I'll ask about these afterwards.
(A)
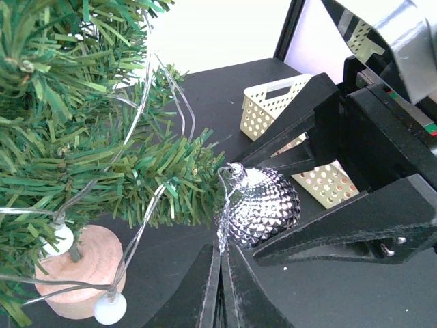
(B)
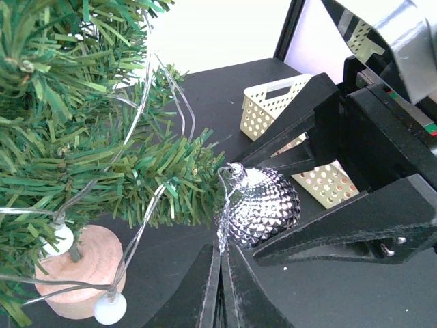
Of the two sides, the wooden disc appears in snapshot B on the left.
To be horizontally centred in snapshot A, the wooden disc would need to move right.
